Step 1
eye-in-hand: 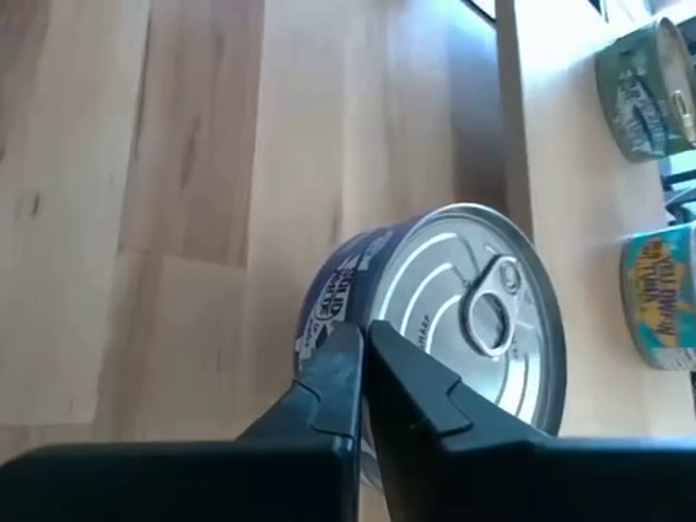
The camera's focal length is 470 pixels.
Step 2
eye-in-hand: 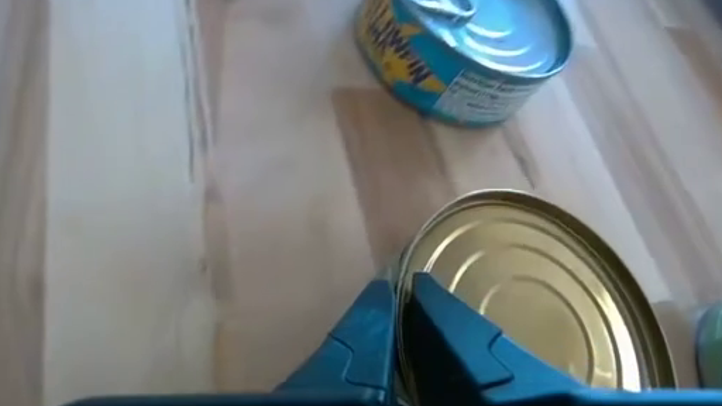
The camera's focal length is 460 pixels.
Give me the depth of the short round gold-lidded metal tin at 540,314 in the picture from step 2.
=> around 122 mm
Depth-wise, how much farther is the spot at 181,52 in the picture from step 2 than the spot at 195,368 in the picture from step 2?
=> around 31 mm
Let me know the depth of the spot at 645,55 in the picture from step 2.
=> around 234 mm
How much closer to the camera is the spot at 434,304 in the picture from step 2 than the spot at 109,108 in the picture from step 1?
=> 53 mm
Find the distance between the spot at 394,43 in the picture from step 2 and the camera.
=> around 149 mm
